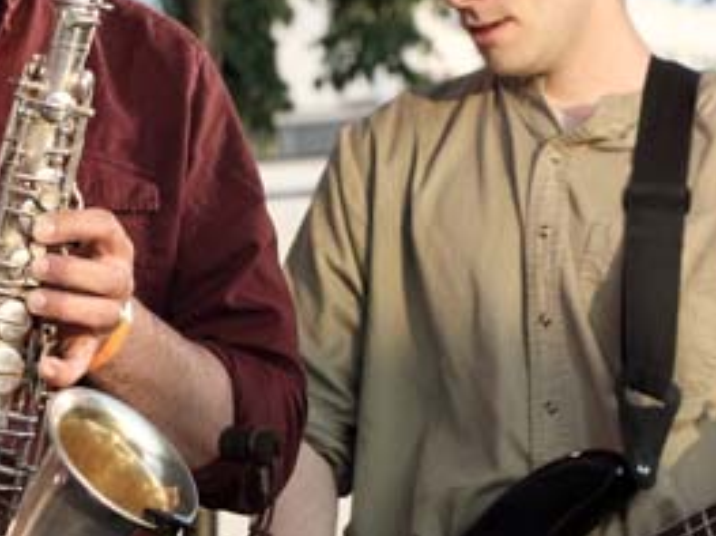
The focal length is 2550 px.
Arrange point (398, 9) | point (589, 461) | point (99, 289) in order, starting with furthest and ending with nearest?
point (398, 9) → point (589, 461) → point (99, 289)

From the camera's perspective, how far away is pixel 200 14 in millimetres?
5562

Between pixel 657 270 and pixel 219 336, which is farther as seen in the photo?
pixel 657 270

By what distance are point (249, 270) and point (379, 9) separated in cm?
1162

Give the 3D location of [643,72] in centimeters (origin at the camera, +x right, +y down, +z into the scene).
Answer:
(43, -29, 383)

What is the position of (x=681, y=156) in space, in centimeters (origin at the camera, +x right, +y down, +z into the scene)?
(47, -16, 367)

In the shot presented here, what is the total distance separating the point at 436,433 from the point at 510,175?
40 cm

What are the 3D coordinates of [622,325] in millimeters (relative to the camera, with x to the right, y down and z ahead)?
(373, 80, 3607)

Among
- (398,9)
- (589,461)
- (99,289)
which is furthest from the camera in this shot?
(398,9)

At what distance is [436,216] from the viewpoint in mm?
3834

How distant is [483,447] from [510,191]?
0.39 m

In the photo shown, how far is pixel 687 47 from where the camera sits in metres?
30.9

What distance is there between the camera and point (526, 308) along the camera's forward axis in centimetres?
371

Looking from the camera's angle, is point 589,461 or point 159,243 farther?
point 589,461

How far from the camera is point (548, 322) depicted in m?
3.69

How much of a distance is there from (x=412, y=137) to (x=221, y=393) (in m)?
1.39

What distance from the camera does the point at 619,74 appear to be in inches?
150

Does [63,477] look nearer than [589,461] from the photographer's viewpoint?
Yes

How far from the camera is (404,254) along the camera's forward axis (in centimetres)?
387

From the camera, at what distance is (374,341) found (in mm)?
3833

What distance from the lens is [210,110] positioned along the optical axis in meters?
2.76

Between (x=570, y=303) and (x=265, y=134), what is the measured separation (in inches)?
422

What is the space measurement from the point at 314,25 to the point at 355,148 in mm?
11999
